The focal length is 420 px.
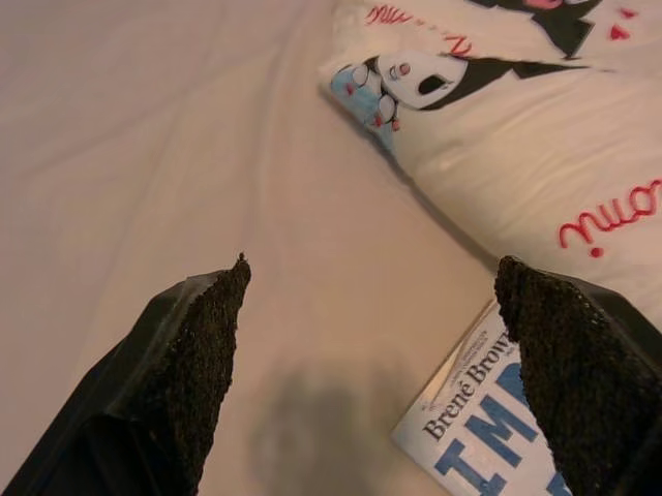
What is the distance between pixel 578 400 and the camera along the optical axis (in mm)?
74

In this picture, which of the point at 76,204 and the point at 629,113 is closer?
the point at 629,113

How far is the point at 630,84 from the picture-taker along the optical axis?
1.055 feet

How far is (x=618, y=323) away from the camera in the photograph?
2.75 inches

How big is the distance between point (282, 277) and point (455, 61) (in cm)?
23.6

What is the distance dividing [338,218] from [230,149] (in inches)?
6.43

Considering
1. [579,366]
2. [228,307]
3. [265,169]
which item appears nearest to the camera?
[579,366]

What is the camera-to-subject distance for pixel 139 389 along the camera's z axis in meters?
0.060

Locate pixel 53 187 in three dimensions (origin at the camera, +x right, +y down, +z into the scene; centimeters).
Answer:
(-31.3, -6.3, 47.0)

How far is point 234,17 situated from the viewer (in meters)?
0.624

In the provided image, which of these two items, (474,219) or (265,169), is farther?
(265,169)

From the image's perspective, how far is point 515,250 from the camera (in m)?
0.315

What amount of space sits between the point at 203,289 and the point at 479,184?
0.953ft

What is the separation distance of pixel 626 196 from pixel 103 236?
456 millimetres

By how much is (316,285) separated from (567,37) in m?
0.393

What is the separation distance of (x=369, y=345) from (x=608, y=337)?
0.908ft

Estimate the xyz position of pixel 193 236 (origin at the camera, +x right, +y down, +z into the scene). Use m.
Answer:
(-0.136, -0.008, 0.415)

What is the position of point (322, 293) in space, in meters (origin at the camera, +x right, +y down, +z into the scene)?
(-0.008, 0.044, 0.364)

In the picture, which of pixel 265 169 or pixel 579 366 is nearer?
pixel 579 366

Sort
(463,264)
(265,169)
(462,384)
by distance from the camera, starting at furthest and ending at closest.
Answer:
1. (265,169)
2. (463,264)
3. (462,384)

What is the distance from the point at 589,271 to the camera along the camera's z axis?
0.276 metres

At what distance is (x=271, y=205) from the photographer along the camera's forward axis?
0.424 m

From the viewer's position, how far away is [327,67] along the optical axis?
48.5 centimetres
